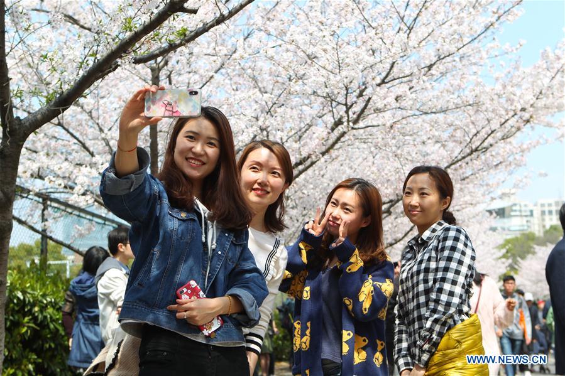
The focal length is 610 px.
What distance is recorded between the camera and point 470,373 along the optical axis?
3.00m

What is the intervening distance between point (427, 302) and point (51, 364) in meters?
5.26

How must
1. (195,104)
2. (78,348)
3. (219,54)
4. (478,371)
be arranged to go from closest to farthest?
1. (195,104)
2. (478,371)
3. (78,348)
4. (219,54)

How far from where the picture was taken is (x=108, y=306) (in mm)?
5500

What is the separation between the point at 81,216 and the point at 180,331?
8271 millimetres

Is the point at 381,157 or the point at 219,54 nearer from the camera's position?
the point at 219,54

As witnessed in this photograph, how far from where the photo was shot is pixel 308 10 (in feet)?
29.8

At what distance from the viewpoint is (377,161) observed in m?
11.5

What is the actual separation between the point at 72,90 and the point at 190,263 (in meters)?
1.77

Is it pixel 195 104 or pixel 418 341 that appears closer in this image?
pixel 195 104

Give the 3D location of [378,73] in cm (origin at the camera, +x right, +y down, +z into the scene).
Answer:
(133, -159, 849)

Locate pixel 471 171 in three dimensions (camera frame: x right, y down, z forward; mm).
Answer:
(3467, -300, 11242)

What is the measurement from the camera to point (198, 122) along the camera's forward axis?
7.73 feet

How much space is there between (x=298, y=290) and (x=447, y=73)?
7.59 metres

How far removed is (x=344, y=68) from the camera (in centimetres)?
798

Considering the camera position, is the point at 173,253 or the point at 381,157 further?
the point at 381,157

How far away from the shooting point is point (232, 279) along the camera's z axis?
228 cm

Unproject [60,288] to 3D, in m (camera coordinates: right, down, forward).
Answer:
(-2.79, 1.26, 7.68)

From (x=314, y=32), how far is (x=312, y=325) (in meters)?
5.72

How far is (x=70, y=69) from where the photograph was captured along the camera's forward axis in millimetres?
4992

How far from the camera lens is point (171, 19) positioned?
435 centimetres

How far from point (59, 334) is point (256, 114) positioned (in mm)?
3960

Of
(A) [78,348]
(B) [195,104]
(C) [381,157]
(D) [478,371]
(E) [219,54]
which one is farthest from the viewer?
(C) [381,157]
